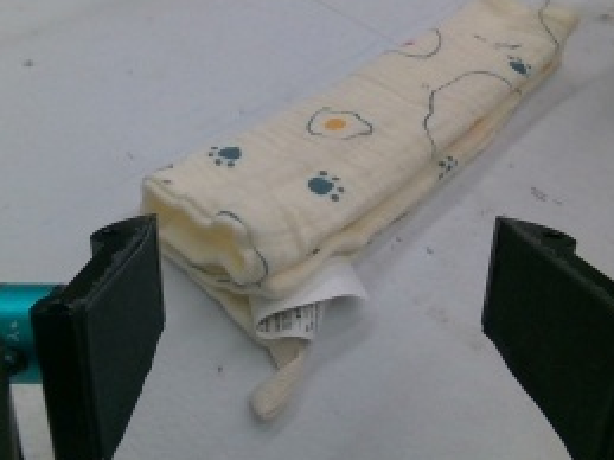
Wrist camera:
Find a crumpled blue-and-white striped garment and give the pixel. No crumpled blue-and-white striped garment visible.
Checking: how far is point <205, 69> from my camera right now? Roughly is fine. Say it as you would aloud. Thirty centimetres.
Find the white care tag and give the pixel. <302, 309>
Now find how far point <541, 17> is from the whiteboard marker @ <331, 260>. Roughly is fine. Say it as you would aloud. Not found.
